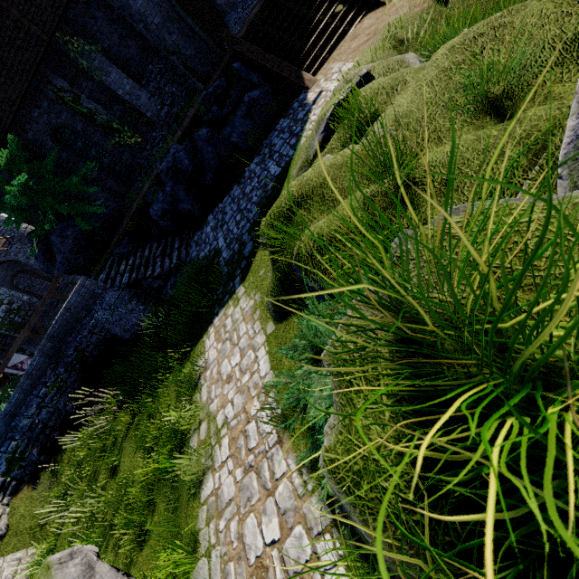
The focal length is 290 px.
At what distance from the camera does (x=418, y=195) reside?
3.27m

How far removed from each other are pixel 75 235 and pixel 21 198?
7.88ft

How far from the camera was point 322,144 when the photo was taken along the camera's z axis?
6438mm

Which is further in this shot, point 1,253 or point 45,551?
point 1,253

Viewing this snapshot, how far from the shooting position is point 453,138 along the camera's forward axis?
706 millimetres

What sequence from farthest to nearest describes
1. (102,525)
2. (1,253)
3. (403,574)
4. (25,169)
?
1. (1,253)
2. (25,169)
3. (102,525)
4. (403,574)

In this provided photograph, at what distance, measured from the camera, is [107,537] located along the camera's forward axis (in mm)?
6523

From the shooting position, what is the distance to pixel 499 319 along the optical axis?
0.74 metres

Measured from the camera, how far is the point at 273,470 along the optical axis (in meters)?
3.57

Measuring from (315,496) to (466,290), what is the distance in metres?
2.81

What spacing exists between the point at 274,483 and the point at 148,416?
5618mm

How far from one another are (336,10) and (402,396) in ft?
44.9

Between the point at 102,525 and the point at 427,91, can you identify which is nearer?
the point at 427,91

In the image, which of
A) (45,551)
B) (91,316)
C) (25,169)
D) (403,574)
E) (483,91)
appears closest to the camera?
(403,574)

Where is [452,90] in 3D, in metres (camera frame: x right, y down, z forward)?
(2.05, -2.49, 3.63)

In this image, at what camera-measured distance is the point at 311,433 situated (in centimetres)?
288

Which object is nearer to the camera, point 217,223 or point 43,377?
point 217,223

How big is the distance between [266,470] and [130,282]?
9.74m

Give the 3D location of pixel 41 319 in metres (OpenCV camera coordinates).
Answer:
(-23.39, 2.85, 27.27)

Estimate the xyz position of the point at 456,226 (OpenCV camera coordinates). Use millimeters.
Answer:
(377, -142, 653)

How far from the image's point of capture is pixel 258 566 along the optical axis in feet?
10.2

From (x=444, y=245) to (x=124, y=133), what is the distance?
19106mm

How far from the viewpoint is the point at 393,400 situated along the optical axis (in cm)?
121
